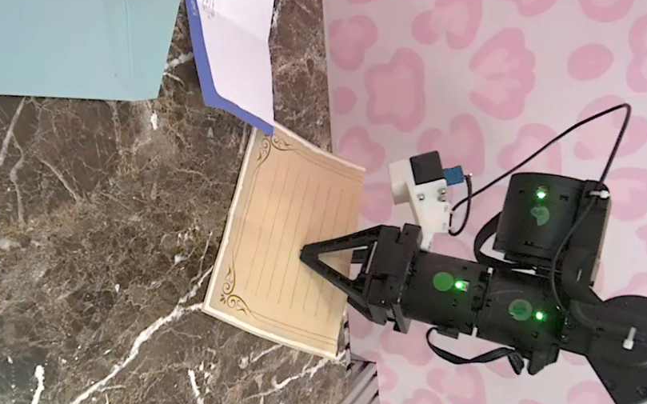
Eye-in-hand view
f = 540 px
* **the point at (171, 116) distance to camera:** 40.7 centimetres
* **distance the point at (186, 227) to the point at (309, 246):** 12.8 centimetres
* **range the point at (171, 116) to the point at (35, 69):** 12.3 centimetres
